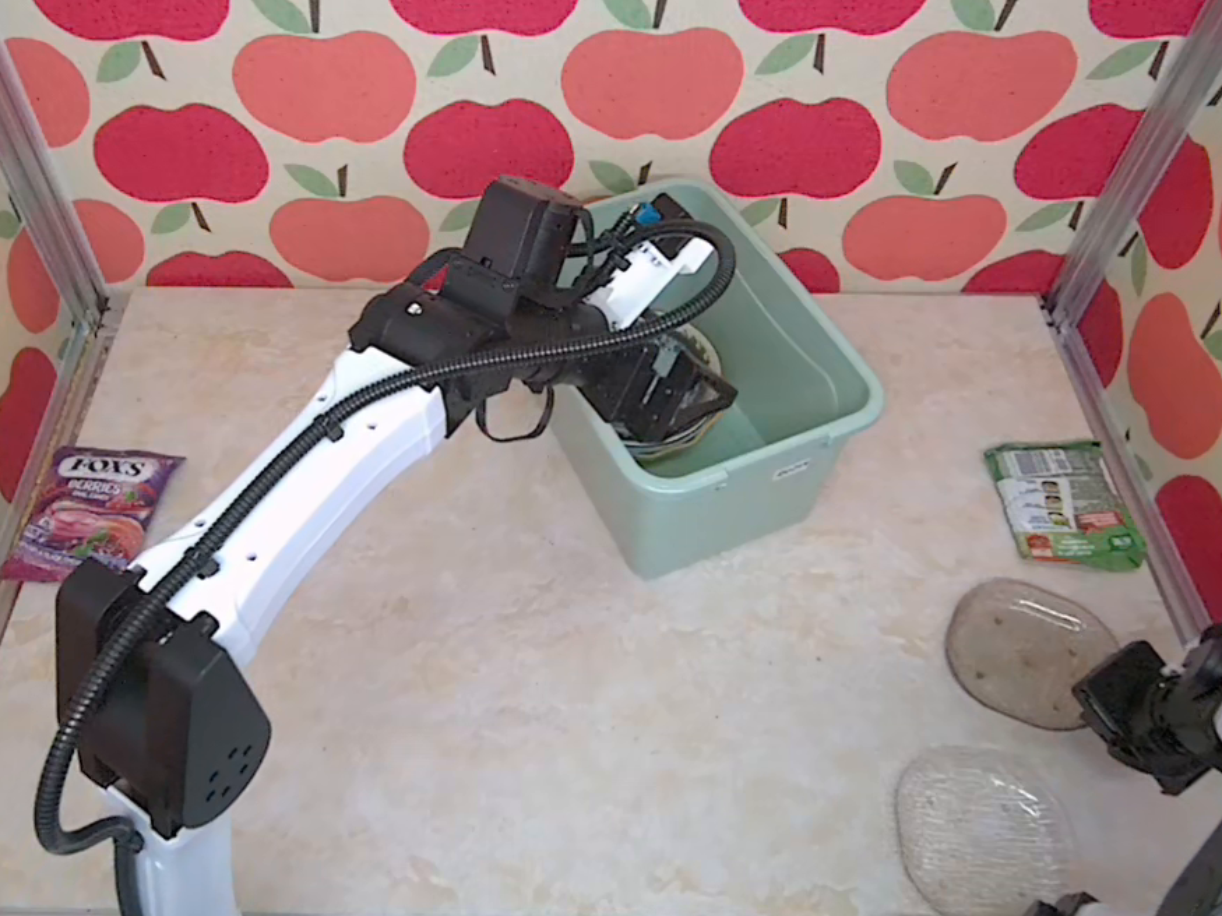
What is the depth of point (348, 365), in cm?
56.6
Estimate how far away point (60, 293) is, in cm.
123.6
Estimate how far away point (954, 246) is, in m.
1.221
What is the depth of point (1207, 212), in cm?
101.8
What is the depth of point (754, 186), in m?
1.160
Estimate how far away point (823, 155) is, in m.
1.128
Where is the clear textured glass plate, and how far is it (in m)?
(930, 810), 0.854 m
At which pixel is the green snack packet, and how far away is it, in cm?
(1094, 525), 102.1 cm
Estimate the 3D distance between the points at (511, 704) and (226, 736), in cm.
46.1
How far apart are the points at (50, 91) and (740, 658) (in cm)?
89.3
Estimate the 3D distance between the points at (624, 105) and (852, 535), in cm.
50.4
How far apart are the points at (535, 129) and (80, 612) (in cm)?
76.6
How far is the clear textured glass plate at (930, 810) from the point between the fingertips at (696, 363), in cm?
43.4
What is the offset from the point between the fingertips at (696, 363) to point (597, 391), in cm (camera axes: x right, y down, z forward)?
-7.9, 2.1, -6.2
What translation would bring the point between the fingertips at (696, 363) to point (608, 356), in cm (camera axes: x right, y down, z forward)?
-7.3, -0.2, -8.1
